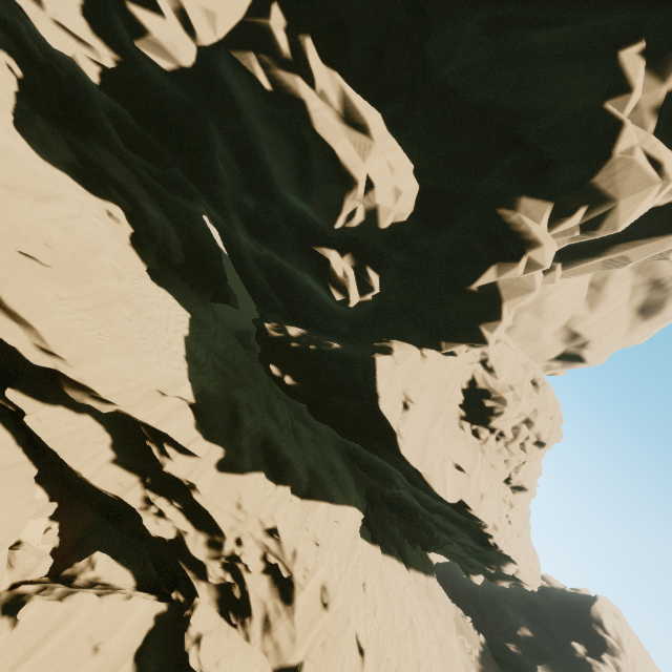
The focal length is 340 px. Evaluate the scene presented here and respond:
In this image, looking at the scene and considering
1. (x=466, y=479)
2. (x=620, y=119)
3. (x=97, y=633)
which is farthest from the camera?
(x=466, y=479)

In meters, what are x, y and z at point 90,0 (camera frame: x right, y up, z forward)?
(-6.67, 9.13, 9.14)

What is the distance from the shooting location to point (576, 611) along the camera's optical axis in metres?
56.0

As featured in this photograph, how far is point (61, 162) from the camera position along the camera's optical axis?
11.5m

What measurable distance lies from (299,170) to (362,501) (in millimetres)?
18566

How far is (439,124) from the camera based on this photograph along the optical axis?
480 inches

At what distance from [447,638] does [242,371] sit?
1052 inches

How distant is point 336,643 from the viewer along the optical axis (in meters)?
12.9

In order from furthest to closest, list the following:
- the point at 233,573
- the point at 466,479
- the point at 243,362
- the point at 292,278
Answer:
the point at 243,362 > the point at 292,278 > the point at 466,479 > the point at 233,573

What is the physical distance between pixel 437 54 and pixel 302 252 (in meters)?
8.67

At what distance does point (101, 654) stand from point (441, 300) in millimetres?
16675

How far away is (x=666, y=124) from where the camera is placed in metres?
11.1

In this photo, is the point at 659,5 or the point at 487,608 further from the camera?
the point at 487,608

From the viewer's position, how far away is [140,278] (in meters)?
14.0

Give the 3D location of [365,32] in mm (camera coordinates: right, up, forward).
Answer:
(975, 9902, 10945)

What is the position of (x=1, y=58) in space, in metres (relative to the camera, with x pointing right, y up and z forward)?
(-9.85, 8.18, 9.90)

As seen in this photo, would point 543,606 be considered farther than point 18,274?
Yes

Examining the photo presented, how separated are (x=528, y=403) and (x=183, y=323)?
18.3 m

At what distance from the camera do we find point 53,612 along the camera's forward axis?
30.7 feet

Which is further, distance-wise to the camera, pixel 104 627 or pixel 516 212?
pixel 516 212

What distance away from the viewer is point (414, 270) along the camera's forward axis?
589 inches

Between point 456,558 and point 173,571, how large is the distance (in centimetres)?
2948

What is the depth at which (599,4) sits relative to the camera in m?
9.89
